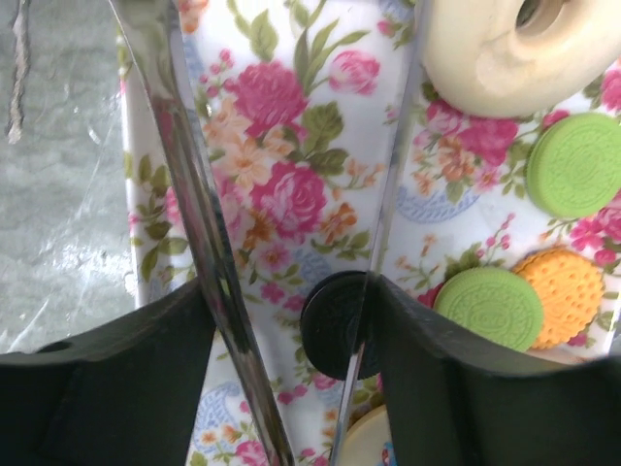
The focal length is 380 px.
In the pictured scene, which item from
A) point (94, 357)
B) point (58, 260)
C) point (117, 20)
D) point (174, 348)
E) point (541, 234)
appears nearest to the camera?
point (94, 357)

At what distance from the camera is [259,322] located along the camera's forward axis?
16.4 centimetres

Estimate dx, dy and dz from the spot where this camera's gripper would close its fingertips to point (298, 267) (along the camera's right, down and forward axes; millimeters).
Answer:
(1, -4, 11)

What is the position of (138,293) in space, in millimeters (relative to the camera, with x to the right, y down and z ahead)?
(-64, 22, 141)

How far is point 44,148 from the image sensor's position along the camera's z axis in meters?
0.14

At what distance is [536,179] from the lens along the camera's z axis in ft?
0.52

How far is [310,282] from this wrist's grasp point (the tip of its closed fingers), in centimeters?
1.5

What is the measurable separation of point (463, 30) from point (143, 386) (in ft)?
0.42

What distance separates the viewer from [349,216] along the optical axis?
0.517ft

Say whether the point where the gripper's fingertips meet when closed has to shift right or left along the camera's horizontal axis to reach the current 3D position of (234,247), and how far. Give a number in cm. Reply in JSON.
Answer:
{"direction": "left", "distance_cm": 2.4}

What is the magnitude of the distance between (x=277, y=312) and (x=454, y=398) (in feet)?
0.36

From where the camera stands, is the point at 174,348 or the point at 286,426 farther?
the point at 286,426

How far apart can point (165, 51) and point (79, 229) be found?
7.5 cm

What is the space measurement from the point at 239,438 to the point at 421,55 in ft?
0.59

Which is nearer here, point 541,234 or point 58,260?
point 58,260

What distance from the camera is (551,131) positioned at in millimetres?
156

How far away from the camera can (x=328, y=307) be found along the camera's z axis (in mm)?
153

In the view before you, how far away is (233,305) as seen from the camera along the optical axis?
14.3 cm

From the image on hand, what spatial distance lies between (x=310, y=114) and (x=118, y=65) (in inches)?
2.75

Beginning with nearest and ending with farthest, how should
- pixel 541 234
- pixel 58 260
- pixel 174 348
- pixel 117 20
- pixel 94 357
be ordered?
pixel 94 357 < pixel 174 348 < pixel 117 20 < pixel 58 260 < pixel 541 234

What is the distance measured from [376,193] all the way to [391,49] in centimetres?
5.5

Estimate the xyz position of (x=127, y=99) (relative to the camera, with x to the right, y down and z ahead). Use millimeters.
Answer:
(-60, -45, 124)

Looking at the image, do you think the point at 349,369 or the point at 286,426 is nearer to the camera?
the point at 349,369

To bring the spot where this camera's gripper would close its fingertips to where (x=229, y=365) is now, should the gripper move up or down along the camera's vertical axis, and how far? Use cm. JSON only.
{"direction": "down", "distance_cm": 4.0}

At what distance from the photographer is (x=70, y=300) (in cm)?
15.3

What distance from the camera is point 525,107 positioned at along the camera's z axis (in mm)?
129

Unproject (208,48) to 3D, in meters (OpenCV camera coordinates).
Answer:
(-0.036, -0.066, 0.133)
